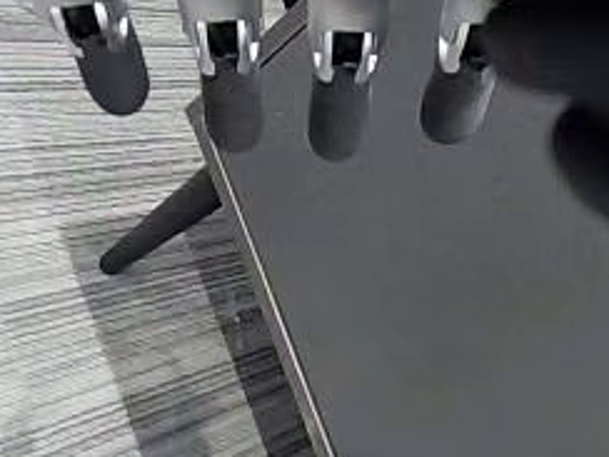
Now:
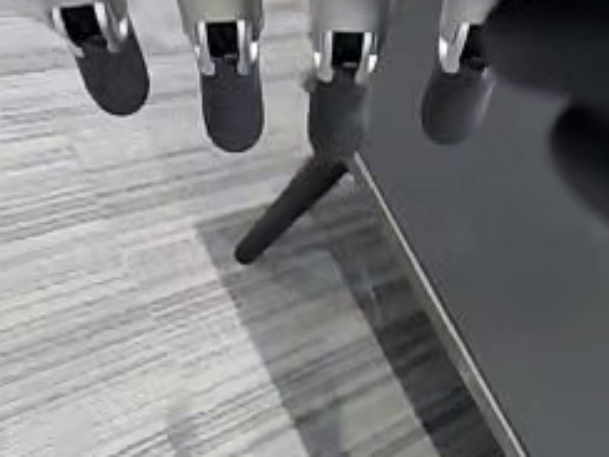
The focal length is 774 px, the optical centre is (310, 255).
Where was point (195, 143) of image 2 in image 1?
[75, 139]
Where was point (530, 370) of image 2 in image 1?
[378, 422]
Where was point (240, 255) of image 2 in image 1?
[105, 265]
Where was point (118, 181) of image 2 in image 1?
out of view
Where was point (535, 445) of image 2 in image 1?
out of view
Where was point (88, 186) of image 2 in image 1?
out of view
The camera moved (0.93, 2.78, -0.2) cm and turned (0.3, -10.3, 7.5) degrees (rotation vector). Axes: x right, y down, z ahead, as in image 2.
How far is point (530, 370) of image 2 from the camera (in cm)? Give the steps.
Same point in image 1: (378, 422)
Lens distortion: small
Corrected for the turn = (378, 422) rotated by (-0.3, 10.3, -7.5) degrees = (544, 412)
Shift in y = 412 - 370 = 42 px
Pixels from centre = 412 - 255 = 157 px
Depth = (focal length × move down - pixels from centre × move ahead) / shift = (774 × 2.78 - 157 × (-0.2)) / 42 = (2151.72 - (-31.4)) / 42 = 2183.12 / 42 = 52.0 cm
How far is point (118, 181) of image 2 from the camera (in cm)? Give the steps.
Same point in image 1: out of view, so can't triangulate
Depth ≈ 70.6 cm
